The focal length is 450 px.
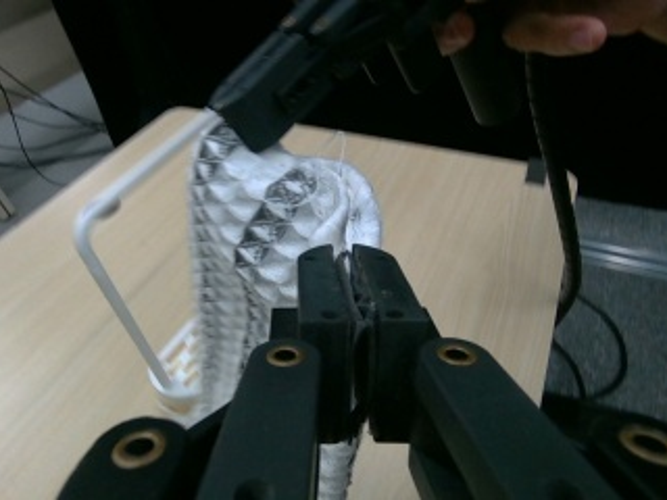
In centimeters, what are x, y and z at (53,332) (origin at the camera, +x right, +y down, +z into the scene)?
(-26.6, 7.8, 41.1)

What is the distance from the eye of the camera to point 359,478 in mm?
305

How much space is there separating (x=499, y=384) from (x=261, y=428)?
3.4cm

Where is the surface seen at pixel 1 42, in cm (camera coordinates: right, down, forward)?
(-106.0, -66.2, 137.0)

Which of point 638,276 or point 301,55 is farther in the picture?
point 638,276

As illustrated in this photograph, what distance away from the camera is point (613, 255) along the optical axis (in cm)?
124.1

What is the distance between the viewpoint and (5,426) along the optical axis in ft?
1.133

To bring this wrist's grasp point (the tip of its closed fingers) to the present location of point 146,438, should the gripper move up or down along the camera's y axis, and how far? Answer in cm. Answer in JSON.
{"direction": "down", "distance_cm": 1.6}

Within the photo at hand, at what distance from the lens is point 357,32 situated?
0.149m

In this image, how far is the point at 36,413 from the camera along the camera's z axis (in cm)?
35.2

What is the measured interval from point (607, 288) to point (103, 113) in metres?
1.549

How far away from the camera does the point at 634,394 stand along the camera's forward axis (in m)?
0.979

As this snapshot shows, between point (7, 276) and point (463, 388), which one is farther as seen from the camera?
point (7, 276)

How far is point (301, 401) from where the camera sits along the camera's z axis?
0.060 m

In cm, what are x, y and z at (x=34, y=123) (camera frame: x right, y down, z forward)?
(-141.9, -59.9, 205.0)

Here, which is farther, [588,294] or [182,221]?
[588,294]

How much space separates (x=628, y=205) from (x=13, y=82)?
1.974m

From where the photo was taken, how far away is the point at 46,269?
47.2 cm

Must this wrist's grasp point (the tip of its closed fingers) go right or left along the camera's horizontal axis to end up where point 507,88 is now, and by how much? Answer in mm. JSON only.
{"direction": "right", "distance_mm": 77}

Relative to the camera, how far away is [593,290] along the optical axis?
117.3 cm

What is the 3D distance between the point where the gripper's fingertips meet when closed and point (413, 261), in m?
0.342

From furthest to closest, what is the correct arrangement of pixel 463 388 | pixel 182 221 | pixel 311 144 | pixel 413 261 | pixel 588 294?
pixel 588 294 → pixel 311 144 → pixel 182 221 → pixel 413 261 → pixel 463 388

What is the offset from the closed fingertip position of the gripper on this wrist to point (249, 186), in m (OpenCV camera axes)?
(-0.032, -0.029, 0.040)

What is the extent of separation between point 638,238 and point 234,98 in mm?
1410

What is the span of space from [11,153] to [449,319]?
7.070 feet

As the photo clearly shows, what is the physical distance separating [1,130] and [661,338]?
2.598 metres

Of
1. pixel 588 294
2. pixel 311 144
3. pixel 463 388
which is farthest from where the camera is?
pixel 588 294
